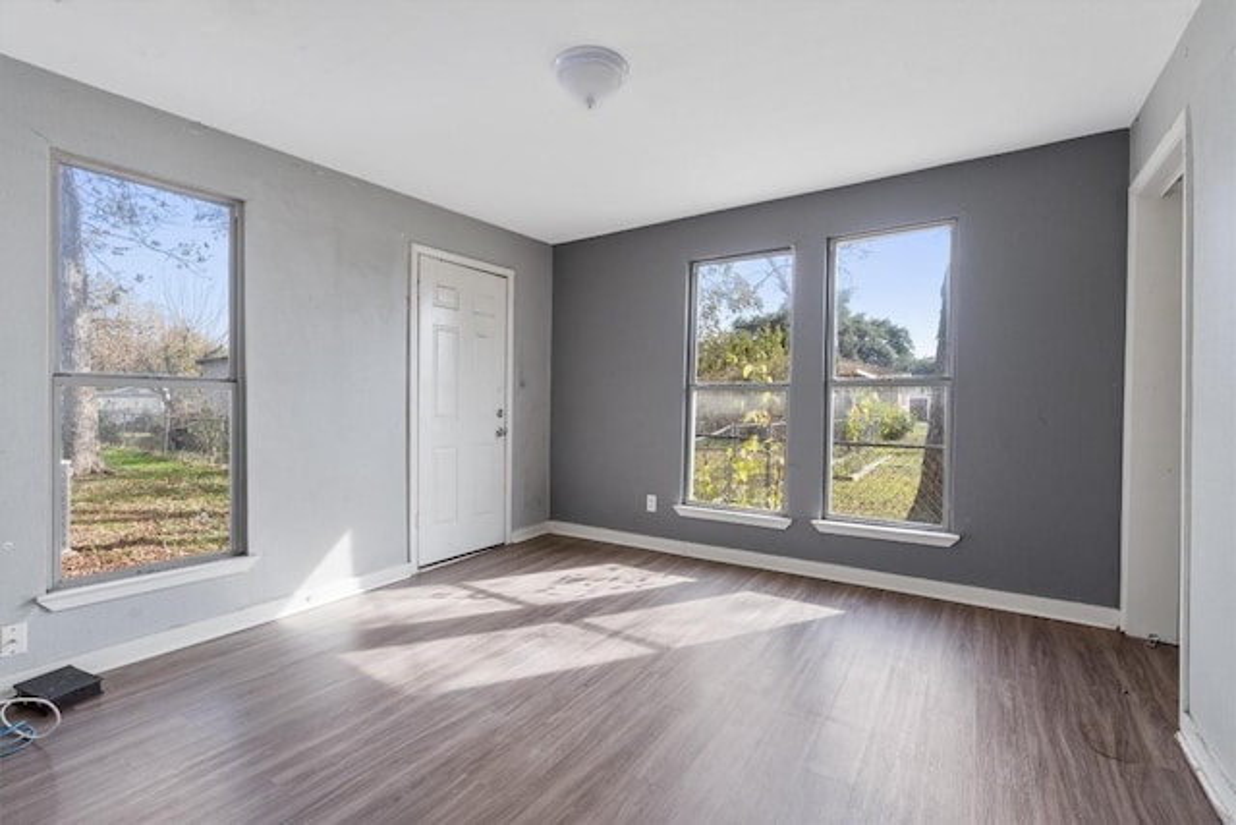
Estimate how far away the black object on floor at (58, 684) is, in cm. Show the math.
Edge pixels: (17, 696), (88, 672)
Actual size ≈ 28.7 cm
Apparent size = √((88 − 17)² + (696 − 672)²) = 75 px
Focal length ≈ 590 px
Depth = focal length × actual size / apparent size = 590 × 28.7 / 75 = 225.8 cm
